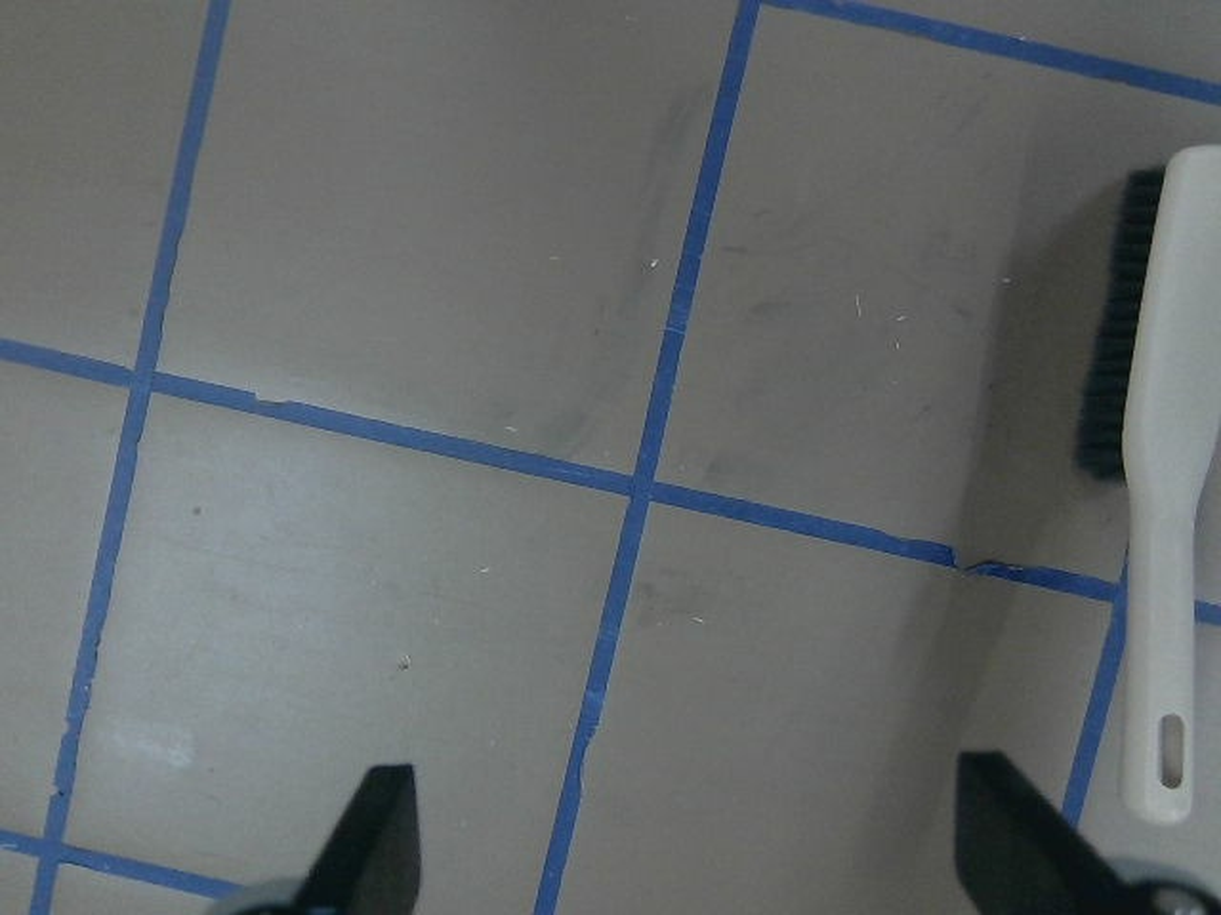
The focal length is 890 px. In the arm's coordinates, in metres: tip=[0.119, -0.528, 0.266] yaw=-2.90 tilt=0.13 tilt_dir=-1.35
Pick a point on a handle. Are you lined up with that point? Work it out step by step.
Handle: pixel (1158, 710)
Spot straight below the gripper: (644, 594)
Error right in the picture ≈ 0.198 m
Error up in the picture ≈ -0.038 m
Picture right, in the arm's axes = (cos(yaw), sin(yaw)) = (cos(-2.90), sin(-2.90)) = (-0.971, -0.239)
Picture up, in the arm's axes = (-sin(yaw), cos(yaw)) = (0.239, -0.971)
Move = error right × picture right + error up × picture up = 0.198 × (-0.971, -0.239) + (-0.038) × (0.239, -0.971) = (-0.201, -0.010) m
Goal = tip + move = (0.119, -0.528) + (-0.201, -0.010) = (-0.082, -0.538) m
Distance to move = √((-0.201)² + (-0.010)²) = 0.201 m
Lined up (within 0.02 m)? 0.201 ≥ 0.02, so no
